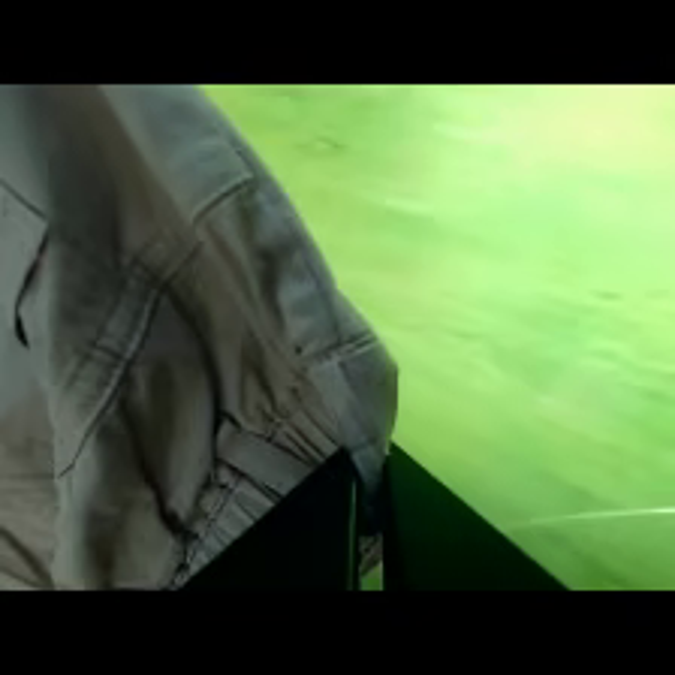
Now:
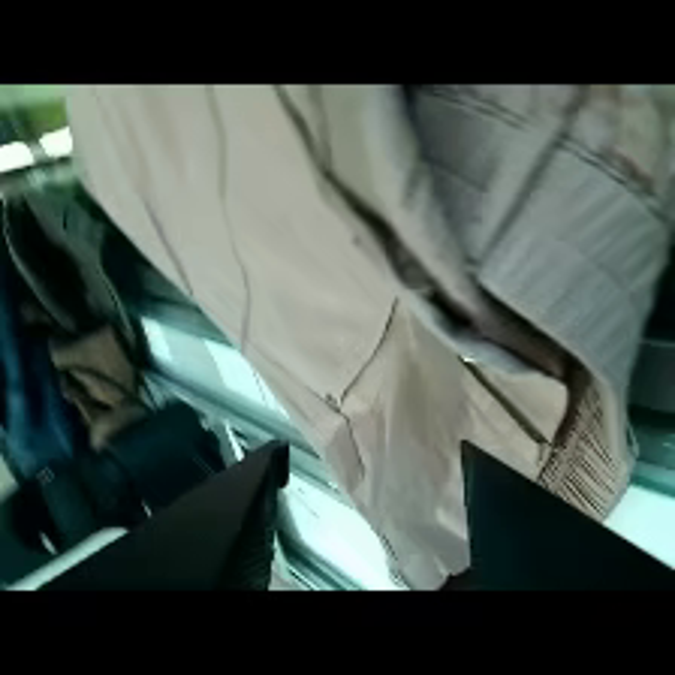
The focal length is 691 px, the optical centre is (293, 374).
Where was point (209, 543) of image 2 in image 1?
on the gripper
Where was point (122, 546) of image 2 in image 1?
on the gripper
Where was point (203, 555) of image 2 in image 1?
on the gripper
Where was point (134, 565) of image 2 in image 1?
on the gripper
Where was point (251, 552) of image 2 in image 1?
on the gripper
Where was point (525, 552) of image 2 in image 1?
on the gripper
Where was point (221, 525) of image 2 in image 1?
on the gripper
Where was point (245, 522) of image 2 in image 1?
on the gripper
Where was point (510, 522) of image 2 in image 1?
on the gripper
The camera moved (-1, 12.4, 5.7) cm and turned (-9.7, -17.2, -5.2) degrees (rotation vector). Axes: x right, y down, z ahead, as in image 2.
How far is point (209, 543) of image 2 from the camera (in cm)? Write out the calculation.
Match in image 1: it moves with the camera, so can't triangulate
Depth by eye ≈ 11.3 cm
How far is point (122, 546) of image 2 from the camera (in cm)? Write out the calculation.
Match in image 1: it moves with the camera, so can't triangulate
Depth by eye ≈ 11.2 cm
